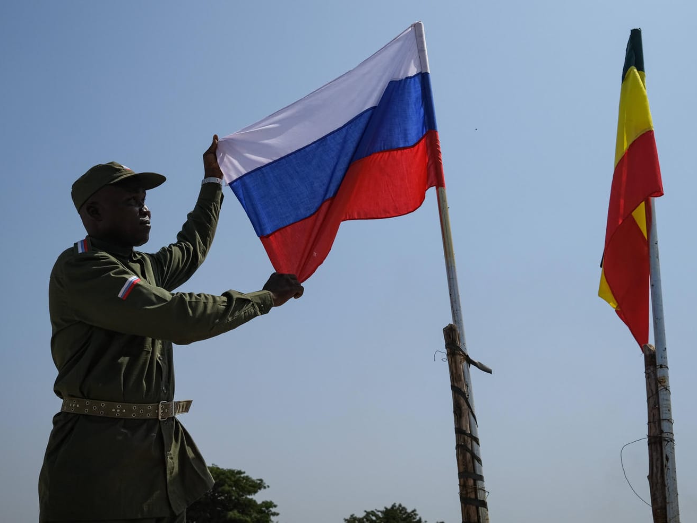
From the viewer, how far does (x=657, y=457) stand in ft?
21.8

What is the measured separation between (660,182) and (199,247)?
165 inches

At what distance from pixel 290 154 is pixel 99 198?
2455mm

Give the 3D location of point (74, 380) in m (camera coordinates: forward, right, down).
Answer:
(3.91, -1.37, 0.59)

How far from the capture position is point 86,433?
3.84 m

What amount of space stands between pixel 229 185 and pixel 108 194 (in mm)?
2072

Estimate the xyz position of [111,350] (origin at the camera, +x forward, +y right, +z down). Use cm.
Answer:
(398, -120, 45)

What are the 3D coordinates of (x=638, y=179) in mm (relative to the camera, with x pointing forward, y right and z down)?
(7082, 2627, -746)

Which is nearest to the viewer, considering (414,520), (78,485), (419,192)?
(78,485)

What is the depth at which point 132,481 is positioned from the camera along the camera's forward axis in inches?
150

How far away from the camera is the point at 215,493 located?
1293 inches

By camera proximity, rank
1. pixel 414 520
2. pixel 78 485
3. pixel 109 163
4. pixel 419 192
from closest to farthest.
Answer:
pixel 78 485 < pixel 109 163 < pixel 419 192 < pixel 414 520

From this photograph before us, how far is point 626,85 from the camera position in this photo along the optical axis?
7.55 meters

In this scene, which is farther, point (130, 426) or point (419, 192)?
point (419, 192)

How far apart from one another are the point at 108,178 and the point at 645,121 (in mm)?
5061

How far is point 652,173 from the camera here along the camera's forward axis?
22.9 ft

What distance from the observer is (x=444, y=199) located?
5863 millimetres

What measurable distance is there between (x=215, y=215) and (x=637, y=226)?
4023 mm

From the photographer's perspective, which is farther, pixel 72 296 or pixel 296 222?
pixel 296 222

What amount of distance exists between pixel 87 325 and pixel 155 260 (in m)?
0.83

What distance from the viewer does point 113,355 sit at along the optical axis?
397cm

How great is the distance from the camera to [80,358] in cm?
400

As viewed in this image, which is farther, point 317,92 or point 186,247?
point 317,92
